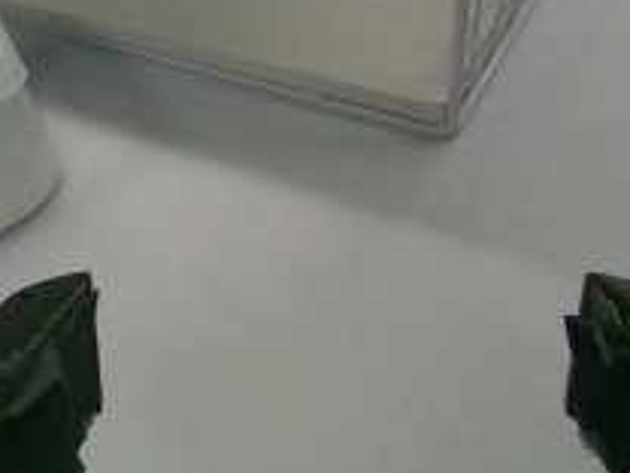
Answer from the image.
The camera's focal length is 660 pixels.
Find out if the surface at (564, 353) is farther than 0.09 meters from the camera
yes
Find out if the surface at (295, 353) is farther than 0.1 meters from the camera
yes
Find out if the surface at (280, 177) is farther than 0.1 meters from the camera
yes
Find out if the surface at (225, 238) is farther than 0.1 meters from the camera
yes
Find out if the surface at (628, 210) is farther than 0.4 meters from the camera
no
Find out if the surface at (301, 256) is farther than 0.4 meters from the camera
no
